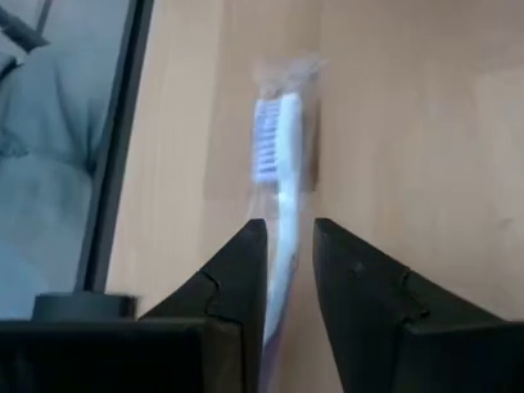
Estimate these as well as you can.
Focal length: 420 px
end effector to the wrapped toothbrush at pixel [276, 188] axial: 1.4 in
